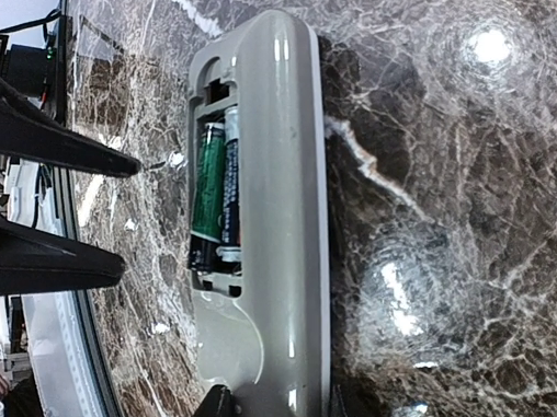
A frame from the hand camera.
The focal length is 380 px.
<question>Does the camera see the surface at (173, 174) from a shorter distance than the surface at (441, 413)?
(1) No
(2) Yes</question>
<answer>1</answer>
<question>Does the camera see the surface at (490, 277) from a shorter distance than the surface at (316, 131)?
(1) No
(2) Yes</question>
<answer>2</answer>
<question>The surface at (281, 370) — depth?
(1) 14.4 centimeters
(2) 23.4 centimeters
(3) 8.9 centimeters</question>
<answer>3</answer>
